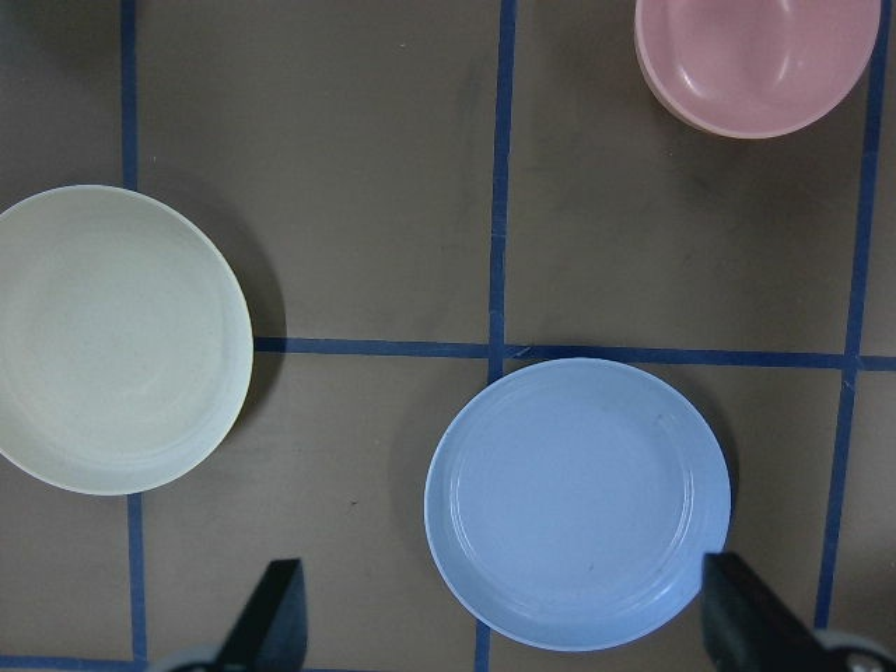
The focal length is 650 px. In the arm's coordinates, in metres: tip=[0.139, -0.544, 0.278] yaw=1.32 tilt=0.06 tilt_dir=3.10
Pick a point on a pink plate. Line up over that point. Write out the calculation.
Pink plate: at (742, 69)
Spot straight below the gripper: (476, 403)
Gap right in the image ≈ 0.172 m
Gap up in the image ≈ 0.208 m
Image right, in the arm's axes = (cos(yaw), sin(yaw)) = (cos(1.32), sin(1.32)) = (0.248, 0.969)
Image up, in the arm's axes = (-sin(yaw), cos(yaw)) = (-0.969, 0.248)
Move = gap right × image right + gap up × image up = 0.172 × (0.248, 0.969) + 0.208 × (-0.969, 0.248) = (-0.159, 0.218) m
Goal = tip + move = (0.139, -0.544) + (-0.159, 0.218) = (-0.020, -0.326) m
Distance to move = √((-0.159)² + 0.218²) = 0.270 m
Lined up before moving (within 0.02 m)? 0.270 ≥ 0.02, so no
